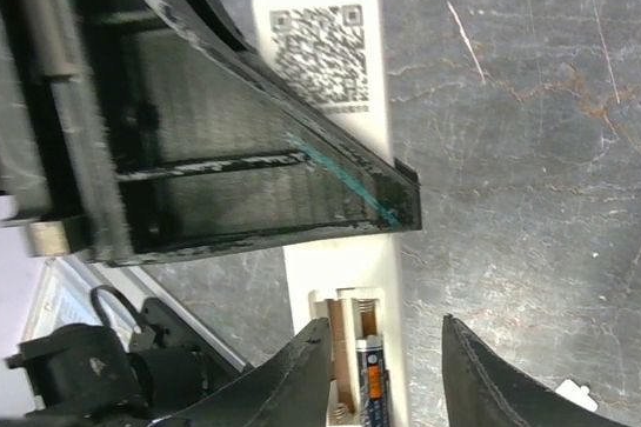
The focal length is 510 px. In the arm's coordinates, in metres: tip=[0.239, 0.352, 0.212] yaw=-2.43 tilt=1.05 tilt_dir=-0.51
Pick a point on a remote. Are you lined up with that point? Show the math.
Remote: pixel (344, 260)
Where the gripper would land if lowered vertically: (409, 327)
Error right in the picture ≈ -0.014 m
Error up in the picture ≈ 0.022 m
Picture right, in the arm's axes = (cos(yaw), sin(yaw)) = (cos(-2.43), sin(-2.43)) = (-0.757, -0.653)
Picture up, in the arm's axes = (-sin(yaw), cos(yaw)) = (0.653, -0.757)
Move = error right × picture right + error up × picture up = -0.014 × (-0.757, -0.653) + 0.022 × (0.653, -0.757) = (0.025, -0.008) m
Goal = tip + move = (0.239, 0.352) + (0.025, -0.008) = (0.264, 0.344) m
Length of the move = √(0.025² + (-0.008)²) = 0.026 m
Lined up (within 0.02 m)? 0.026 ≥ 0.02, so no
